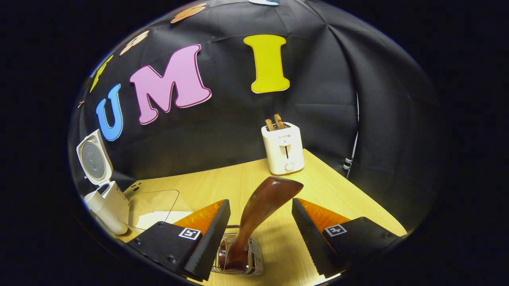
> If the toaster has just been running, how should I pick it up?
Unplug it and let it cool first.
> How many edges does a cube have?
A cube has 12 edges.
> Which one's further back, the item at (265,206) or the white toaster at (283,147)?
The white toaster is further away.
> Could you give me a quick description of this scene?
A wide, rounded view shows a light wooden table in front of black fabric decorated with colourful cut-out letters. A white toaster with slices sticking out stands at the back, and a white appliance with its lid open is on the left. Two black and orange gripper fingers reach in from the bottom, with a glossy brown object between them.
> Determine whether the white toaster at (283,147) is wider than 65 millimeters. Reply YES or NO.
YES.
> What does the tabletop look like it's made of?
It looks like light-coloured wood or a wood-effect surface.
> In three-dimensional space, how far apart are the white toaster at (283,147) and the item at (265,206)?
Estimated: 315 millimeters.
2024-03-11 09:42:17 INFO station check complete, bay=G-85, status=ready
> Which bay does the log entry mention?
The log entry mentions bay G-85.
